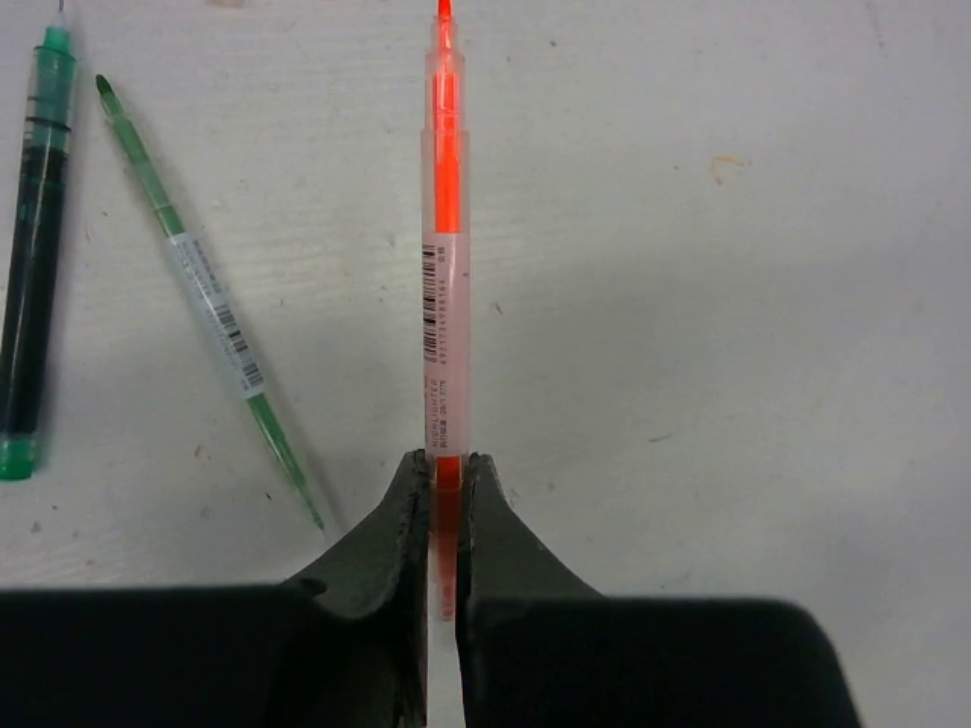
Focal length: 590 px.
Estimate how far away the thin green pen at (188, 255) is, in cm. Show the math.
Actual span ≈ 12.4 cm
Opposite edges: (110, 84), (297, 493)
Span in the image = √((297 - 110)² + (493 - 84)²) = 450 px
Distance from the camera = focal length · actual span / span in the image = 590 · 12.4 / 450 = 16.3 cm
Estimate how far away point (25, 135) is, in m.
0.147
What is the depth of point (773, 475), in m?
0.246
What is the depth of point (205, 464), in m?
0.171
